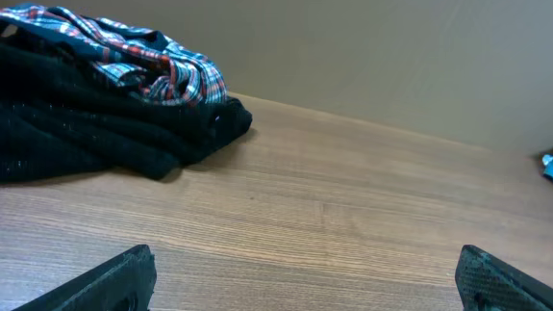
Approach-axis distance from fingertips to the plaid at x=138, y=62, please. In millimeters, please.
294 mm.

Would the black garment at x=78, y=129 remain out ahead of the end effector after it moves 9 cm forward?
Yes.

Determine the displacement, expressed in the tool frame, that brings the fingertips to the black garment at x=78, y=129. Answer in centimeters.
Left: 23.5 cm, down: 4.8 cm, forward: 22.2 cm.

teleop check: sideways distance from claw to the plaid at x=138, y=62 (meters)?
Left: 0.196 m.

